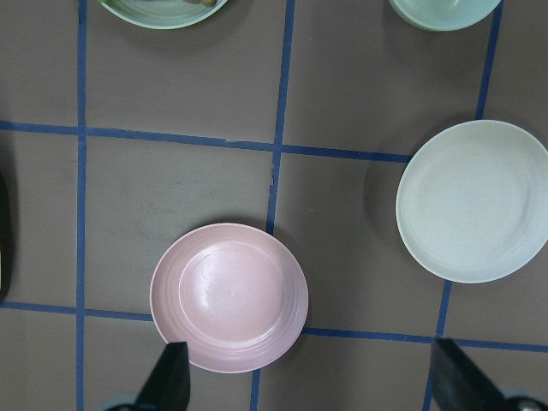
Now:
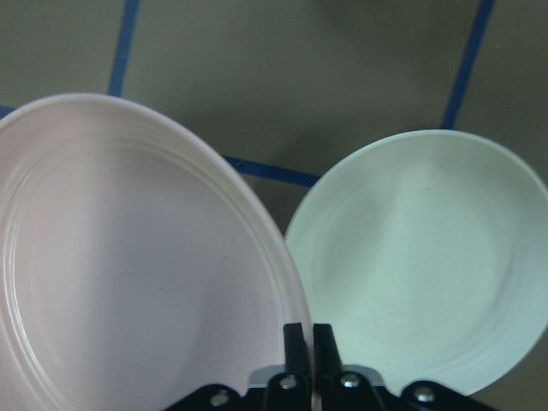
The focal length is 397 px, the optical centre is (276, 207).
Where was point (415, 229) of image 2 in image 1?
[468, 179]
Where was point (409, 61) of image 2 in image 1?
[452, 81]
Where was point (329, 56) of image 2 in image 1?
[405, 85]
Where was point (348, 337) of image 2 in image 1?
[436, 249]
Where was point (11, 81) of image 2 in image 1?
[223, 127]
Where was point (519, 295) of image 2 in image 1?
[535, 209]
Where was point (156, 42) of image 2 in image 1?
[304, 93]
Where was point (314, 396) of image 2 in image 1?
on the gripper
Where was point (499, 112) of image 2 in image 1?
[509, 103]
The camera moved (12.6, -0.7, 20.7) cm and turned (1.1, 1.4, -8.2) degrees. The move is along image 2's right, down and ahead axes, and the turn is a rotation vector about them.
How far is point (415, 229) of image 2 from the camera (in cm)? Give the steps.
Match in image 1: (468, 179)
Lens distortion: small
With the camera's turn undone = (468, 179) rotated by (-1.1, -1.4, 8.2) degrees = (458, 214)
Disparity in x = 458 - 415 = 43 px
Pixels from centre = 458 - 276 = 182 px
Depth = (focal length · move right - pixels from centre · move ahead) / disparity = (397 · 12.6 - 182 · 20.7) / 43 = (5002.2 - 3767.4) / 43 = 1234.8 / 43 = 28.7 cm
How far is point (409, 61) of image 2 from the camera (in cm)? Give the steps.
Match in image 1: (452, 81)
Lens distortion: small
With the camera's turn undone = (452, 81) rotated by (-1.1, -1.4, 8.2) degrees = (455, 116)
Disparity in y = 116 - 61 = 55 px
Pixels from centre = 116 - 207 = -91 px
Depth = (focal length · move down - pixels from centre · move ahead) / disparity = (397 · (-0.7) - (-91) · 20.7) / 55 = (-277.9 - (-1883.7)) / 55 = 1605.8 / 55 = 29.2 cm
